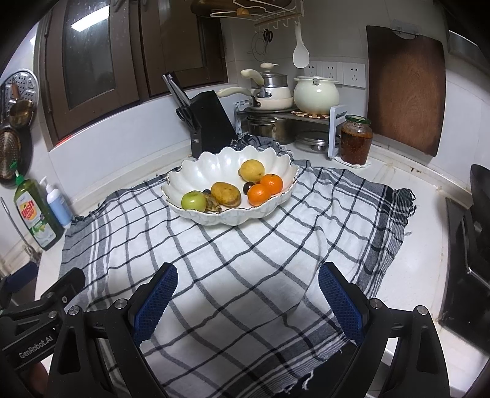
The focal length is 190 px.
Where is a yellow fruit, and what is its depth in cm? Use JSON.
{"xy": [252, 170], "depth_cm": 42.2}
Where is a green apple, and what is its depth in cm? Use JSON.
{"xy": [194, 199], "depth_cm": 33.9}
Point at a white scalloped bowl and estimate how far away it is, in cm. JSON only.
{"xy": [198, 174], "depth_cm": 47.2}
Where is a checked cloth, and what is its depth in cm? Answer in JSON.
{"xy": [247, 322], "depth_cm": 21.2}
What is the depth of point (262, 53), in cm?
58.3
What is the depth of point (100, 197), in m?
0.509
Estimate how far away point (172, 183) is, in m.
0.400
